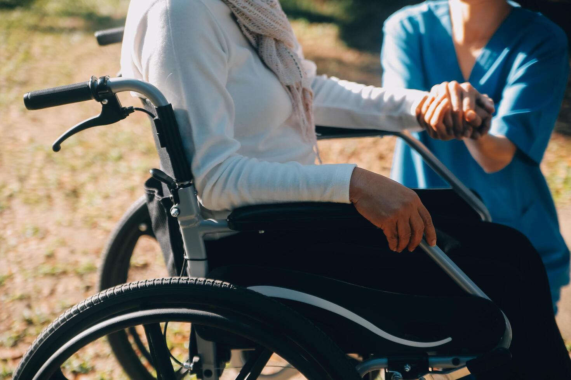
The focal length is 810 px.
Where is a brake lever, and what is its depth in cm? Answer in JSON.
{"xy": [102, 119], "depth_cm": 118.9}
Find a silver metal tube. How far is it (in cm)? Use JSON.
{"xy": [432, 363], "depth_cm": 122.2}
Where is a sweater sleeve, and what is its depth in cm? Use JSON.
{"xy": [364, 106], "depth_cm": 155.8}
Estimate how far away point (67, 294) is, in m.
2.04
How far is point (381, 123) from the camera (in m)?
1.55
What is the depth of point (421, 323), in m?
1.22
